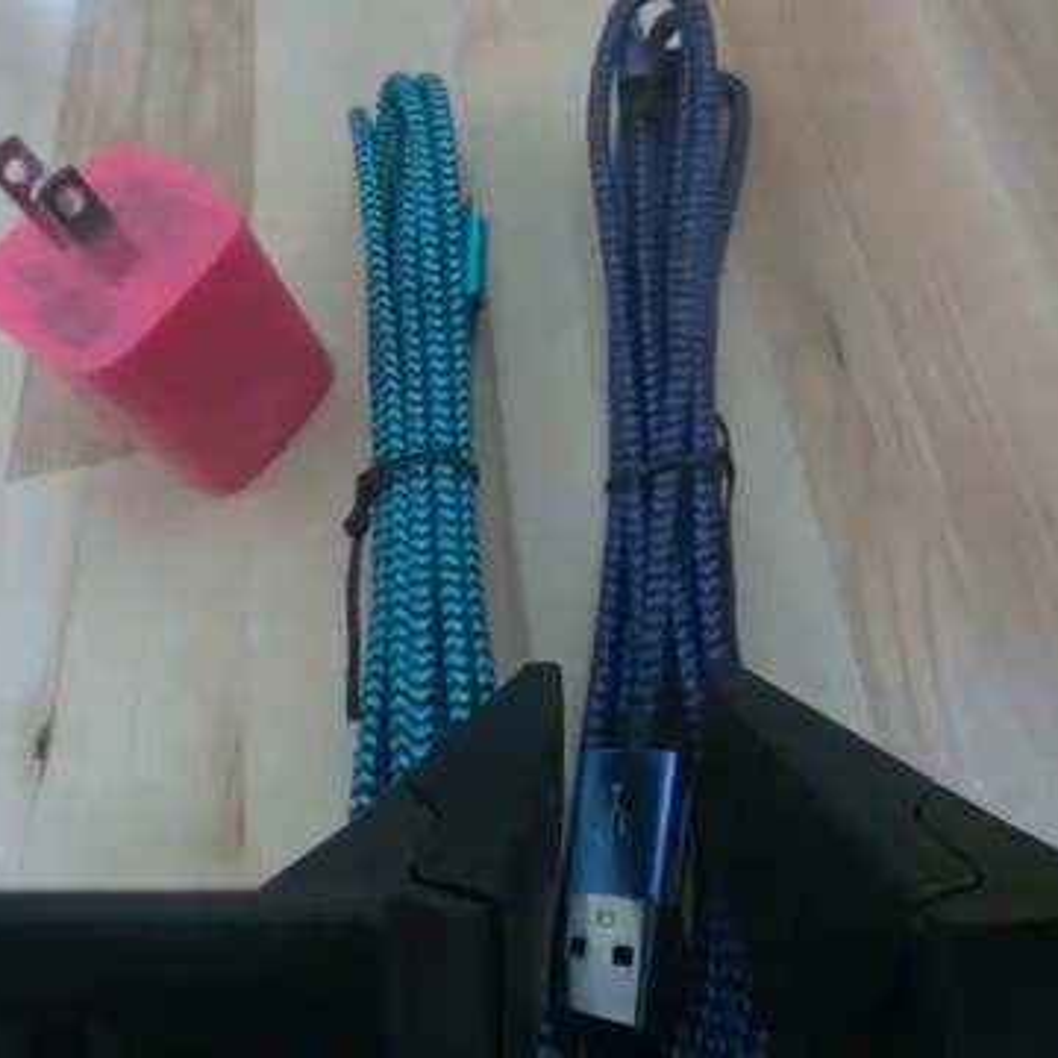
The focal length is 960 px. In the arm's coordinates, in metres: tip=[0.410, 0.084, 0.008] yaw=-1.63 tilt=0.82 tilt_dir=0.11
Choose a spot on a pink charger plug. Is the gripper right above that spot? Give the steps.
Pink charger plug: at (160, 310)
Where the gripper would land: (639, 715)
Offset right in the picture ≈ -0.059 m
Offset up in the picture ≈ 0.051 m
Picture right, in the arm's axes = (cos(yaw), sin(yaw)) = (cos(-1.63), sin(-1.63)) = (-0.059, -0.998)
Picture up, in the arm's axes = (-sin(yaw), cos(yaw)) = (0.998, -0.059)
Move = offset right × picture right + offset up × picture up = -0.059 × (-0.059, -0.998) + 0.051 × (0.998, -0.059) = (0.054, 0.056) m
New position = tip + move = (0.410, 0.084) + (0.054, 0.056) = (0.464, 0.140) m
Length of the move = √(0.054² + 0.056²) = 0.078 m
Lined up (within 0.02 m)? 0.078 ≥ 0.02, so no
